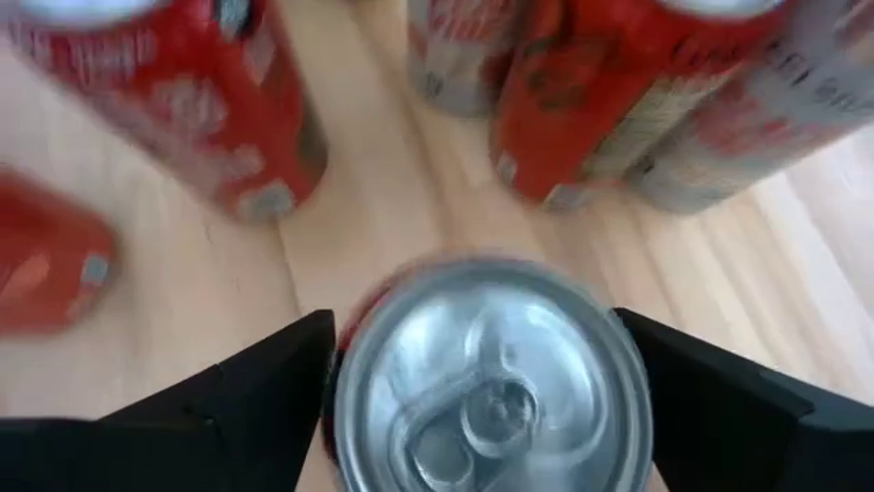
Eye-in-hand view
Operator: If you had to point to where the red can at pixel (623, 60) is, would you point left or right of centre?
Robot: Right.
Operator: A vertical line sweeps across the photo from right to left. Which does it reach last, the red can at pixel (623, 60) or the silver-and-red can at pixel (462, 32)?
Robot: The silver-and-red can.
